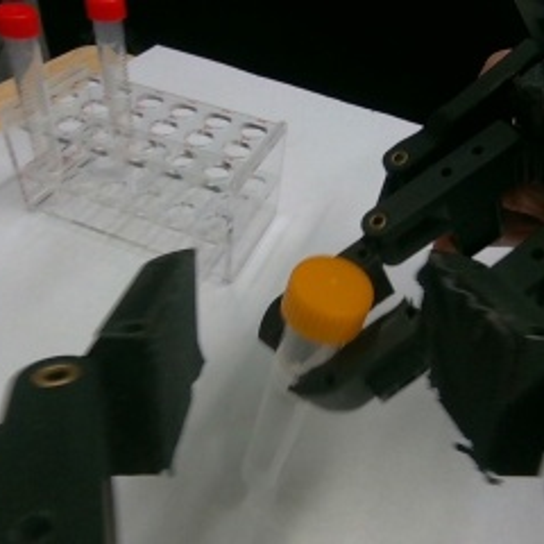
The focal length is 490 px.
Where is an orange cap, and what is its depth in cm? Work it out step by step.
Pixel: (327, 300)
Edge pixels: (287, 282), (367, 316)
Size in the image = sqrt((367 - 287)^2 + (316 - 282)^2) = 87 px
Physical size ≈ 2.1 cm
Depth = focal length * physical size / size in the image = 490 * 2.1 / 87 = 11.8 cm
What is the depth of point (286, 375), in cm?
13.8
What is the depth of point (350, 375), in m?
0.13
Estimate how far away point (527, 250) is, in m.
0.12
